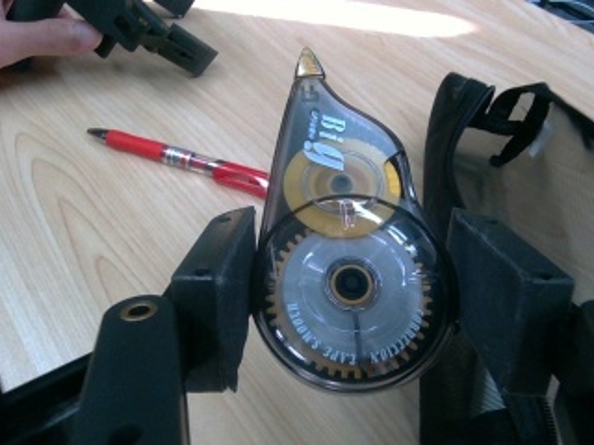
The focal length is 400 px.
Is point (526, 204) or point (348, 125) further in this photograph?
point (526, 204)

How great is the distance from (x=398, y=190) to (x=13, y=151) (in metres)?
0.263

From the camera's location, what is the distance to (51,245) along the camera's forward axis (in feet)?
0.726

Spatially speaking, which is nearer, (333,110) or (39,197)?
(333,110)

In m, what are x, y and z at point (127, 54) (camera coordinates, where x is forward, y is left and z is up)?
(0.323, 0.134, 0.133)

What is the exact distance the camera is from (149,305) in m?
0.067

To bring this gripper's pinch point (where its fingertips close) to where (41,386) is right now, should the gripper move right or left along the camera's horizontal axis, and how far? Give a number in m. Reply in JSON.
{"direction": "left", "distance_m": 0.051}

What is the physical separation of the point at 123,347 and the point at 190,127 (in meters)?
0.242

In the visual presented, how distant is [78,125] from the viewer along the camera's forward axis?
274mm

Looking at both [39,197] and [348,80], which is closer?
[39,197]

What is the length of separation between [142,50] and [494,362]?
0.341 metres

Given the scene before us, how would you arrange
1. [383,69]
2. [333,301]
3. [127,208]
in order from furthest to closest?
[383,69] → [127,208] → [333,301]

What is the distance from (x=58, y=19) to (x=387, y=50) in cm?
24.7

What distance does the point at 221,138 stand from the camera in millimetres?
275

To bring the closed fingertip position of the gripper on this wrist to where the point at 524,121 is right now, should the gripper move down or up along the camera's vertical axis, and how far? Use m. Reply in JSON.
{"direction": "up", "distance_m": 0.069}

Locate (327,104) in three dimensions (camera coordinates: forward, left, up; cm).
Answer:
(10.4, -0.8, 3.1)

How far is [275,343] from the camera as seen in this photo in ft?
0.275

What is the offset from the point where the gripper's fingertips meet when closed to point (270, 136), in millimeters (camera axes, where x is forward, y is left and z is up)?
(166, 31, 66)

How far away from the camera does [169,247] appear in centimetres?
22.4

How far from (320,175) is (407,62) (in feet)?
0.946

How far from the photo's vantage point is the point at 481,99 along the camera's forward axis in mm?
205

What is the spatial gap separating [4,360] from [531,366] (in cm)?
21.4

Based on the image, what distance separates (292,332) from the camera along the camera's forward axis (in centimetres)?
8.3

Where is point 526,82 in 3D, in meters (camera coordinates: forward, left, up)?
(0.333, -0.194, 0.119)

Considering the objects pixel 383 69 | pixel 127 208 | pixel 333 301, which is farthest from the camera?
pixel 383 69

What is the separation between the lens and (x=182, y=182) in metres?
0.251

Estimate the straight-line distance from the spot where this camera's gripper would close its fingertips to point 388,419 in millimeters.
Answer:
109
